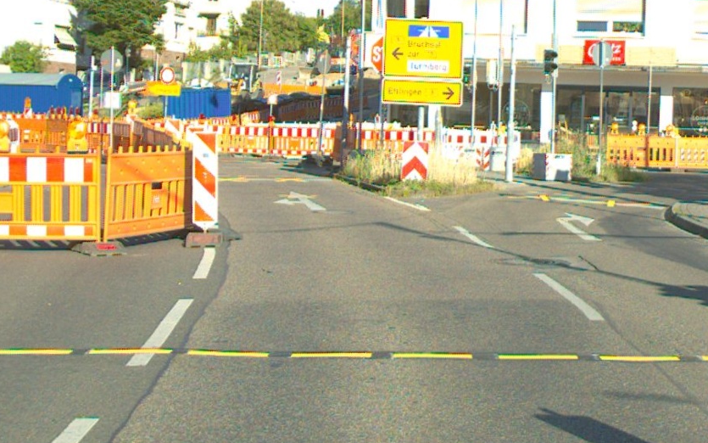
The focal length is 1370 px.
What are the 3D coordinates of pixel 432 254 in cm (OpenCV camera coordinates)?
(90, 36, 1572)

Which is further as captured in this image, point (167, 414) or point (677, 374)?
point (677, 374)

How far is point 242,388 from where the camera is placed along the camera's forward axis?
311 inches

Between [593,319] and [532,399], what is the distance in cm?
296

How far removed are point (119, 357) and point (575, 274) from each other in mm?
5995

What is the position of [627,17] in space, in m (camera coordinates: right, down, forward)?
(9.71, -6.90, 47.80)

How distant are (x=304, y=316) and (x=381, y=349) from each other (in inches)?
63.5

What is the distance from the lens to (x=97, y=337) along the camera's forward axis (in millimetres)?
9617

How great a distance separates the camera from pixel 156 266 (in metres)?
14.0

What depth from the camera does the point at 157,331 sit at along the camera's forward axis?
9809 millimetres

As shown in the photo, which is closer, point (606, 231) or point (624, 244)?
point (624, 244)

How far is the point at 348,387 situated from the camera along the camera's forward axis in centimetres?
782

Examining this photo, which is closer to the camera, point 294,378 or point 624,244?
point 294,378

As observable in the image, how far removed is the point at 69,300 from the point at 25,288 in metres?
1.14

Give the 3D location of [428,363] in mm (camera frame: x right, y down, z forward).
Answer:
(470, 847, 8662)

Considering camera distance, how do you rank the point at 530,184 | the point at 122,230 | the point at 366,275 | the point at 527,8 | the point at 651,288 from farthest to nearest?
1. the point at 527,8
2. the point at 530,184
3. the point at 122,230
4. the point at 366,275
5. the point at 651,288

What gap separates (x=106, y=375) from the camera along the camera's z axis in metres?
8.19

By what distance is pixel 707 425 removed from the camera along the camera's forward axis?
697 centimetres

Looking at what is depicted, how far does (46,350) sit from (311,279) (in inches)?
167

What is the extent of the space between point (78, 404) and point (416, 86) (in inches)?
868

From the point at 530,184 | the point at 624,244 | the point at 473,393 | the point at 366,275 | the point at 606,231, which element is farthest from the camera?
the point at 530,184

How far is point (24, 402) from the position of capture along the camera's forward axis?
7389 mm

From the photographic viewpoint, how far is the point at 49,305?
11140 millimetres
